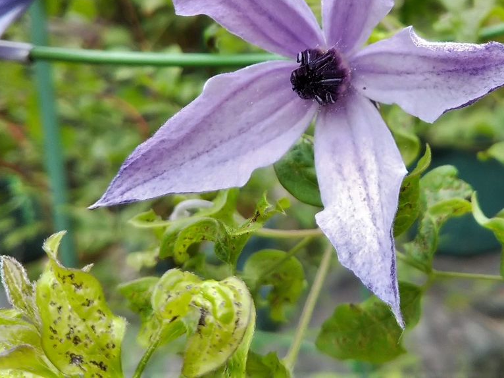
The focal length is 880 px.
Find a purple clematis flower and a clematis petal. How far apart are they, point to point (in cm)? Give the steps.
Purple clematis flower: pixel (313, 81), depth ≈ 18.5 cm
Clematis petal: pixel (359, 192), depth ≈ 17.1 cm
Offset in the image plane ≈ 2.3 cm
Depth offset = 18.5 - 17.1 = 1.4 cm
Distance = √(offset in the image plane² + depth offset²) = √(2.3² + 1.4²) = 2.7 cm
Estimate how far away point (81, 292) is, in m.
0.168
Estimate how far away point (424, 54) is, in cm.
17.2
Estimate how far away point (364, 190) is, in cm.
17.1
